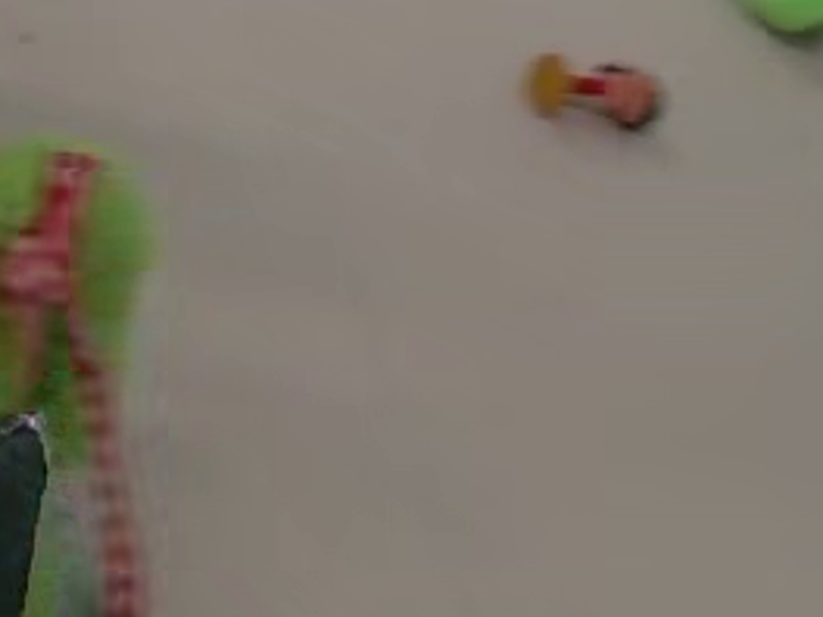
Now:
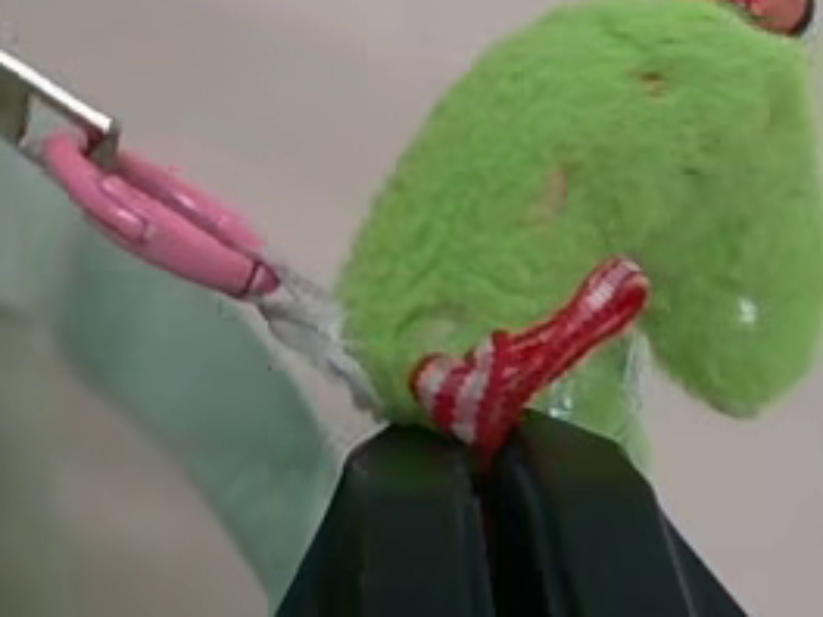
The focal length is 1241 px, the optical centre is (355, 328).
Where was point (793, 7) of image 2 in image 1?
[639, 100]
